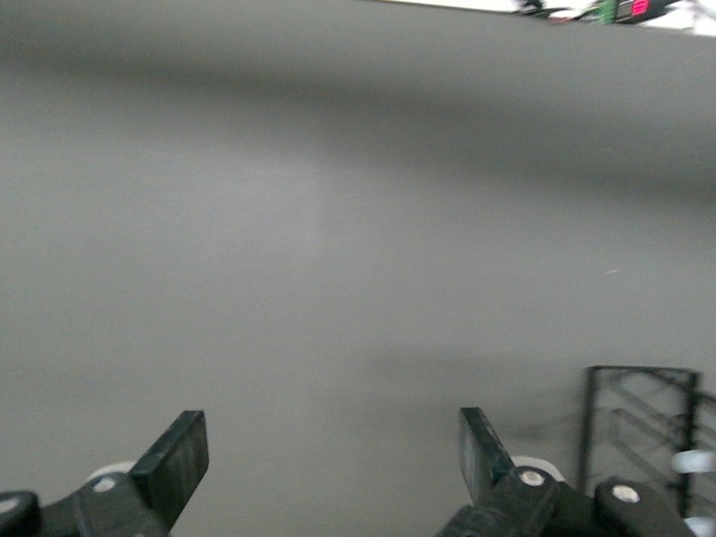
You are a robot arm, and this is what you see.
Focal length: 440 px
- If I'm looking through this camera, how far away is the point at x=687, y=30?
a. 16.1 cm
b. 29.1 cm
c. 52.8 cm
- c
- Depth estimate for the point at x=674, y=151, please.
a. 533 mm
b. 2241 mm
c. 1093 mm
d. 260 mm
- a
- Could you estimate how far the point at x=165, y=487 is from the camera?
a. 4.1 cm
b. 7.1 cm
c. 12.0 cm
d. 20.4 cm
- c
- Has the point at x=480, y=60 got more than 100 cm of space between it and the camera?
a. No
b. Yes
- a
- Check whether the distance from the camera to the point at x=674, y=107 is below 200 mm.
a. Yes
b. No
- b
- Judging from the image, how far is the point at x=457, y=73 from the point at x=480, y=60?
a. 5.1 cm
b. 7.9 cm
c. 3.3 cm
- c
